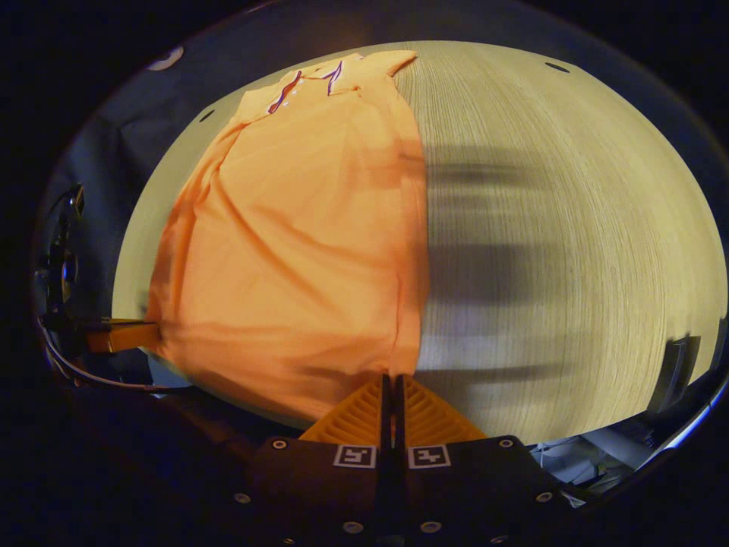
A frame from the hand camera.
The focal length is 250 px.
- distance camera to the spot at x=215, y=290: 0.186 m
- the spot at x=438, y=150 to the spot at x=418, y=273 dist: 0.113 m
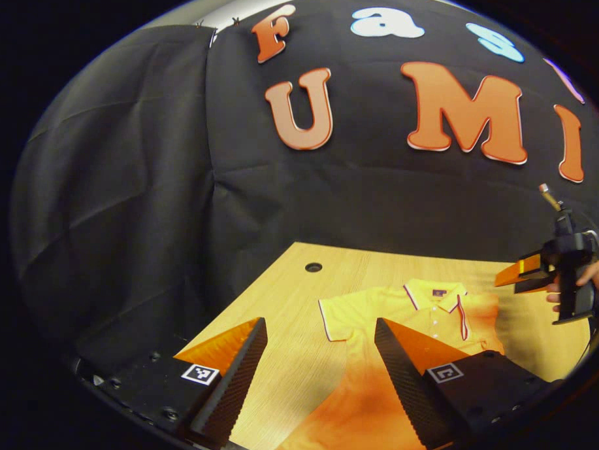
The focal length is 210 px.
- distance camera to the spot at x=473, y=168: 0.409 m
- the spot at x=423, y=227 to the spot at x=210, y=104 dist: 0.957 m
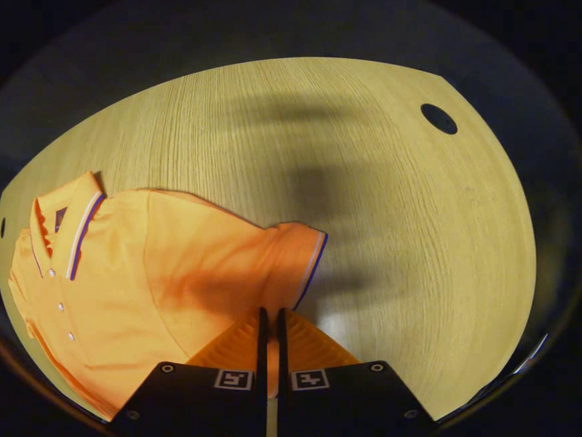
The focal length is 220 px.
- distance camera to the spot at x=443, y=200: 0.161 m
- the spot at x=198, y=306 to the spot at x=246, y=238 dist: 0.065 m
